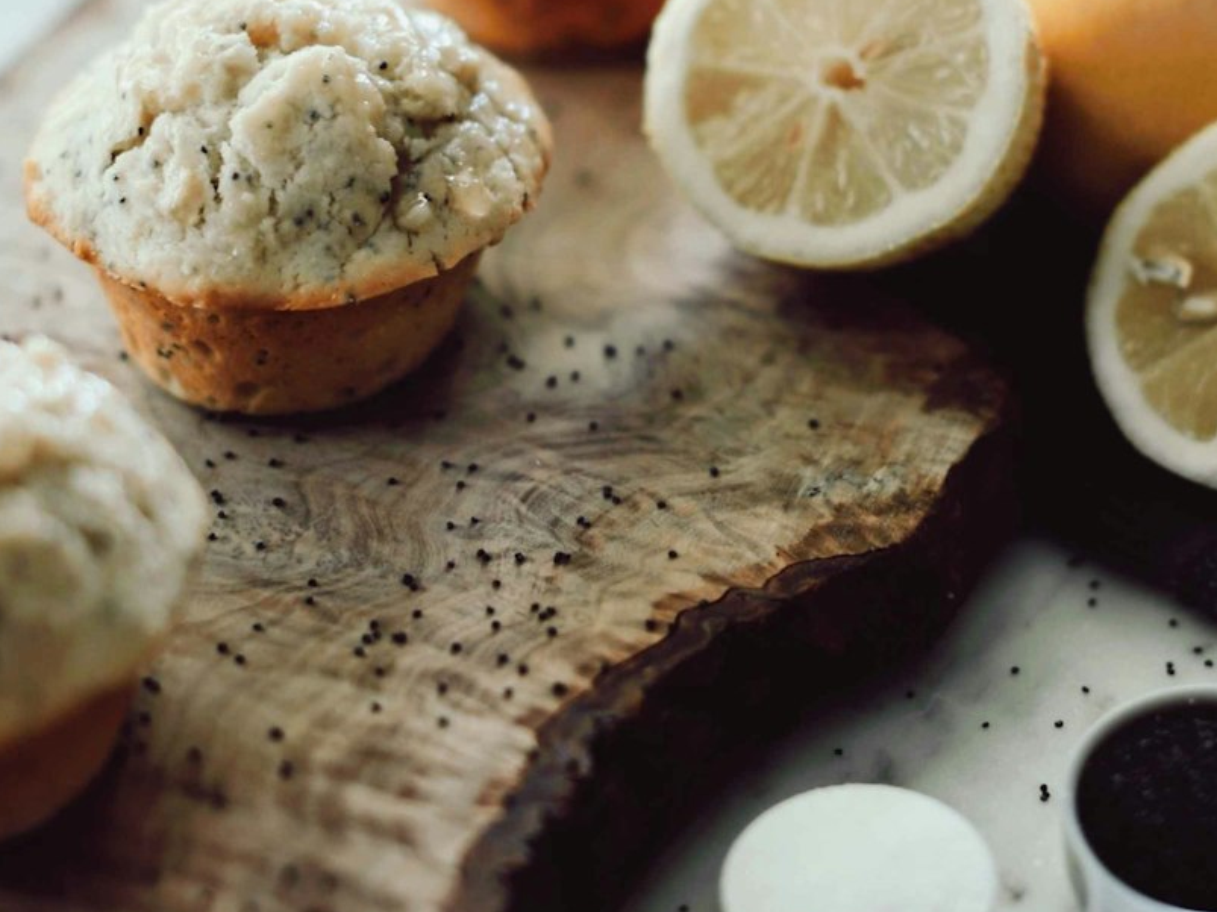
Question: How far is the whole lemon at pixel [1188, 21] from the lemon poppy seed muffin at pixel [285, 184]?
Answer: That's roughly 146 mm.

